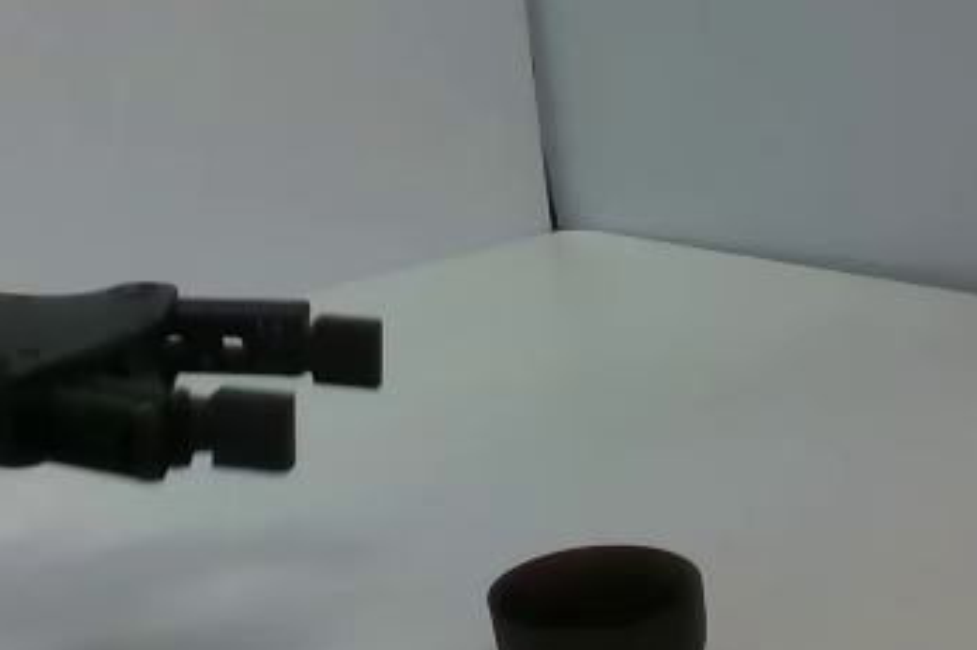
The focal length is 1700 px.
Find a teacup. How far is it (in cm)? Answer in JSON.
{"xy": [601, 628], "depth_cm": 38.2}
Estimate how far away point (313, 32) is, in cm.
88.4
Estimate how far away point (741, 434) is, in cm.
58.6
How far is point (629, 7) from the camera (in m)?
0.872
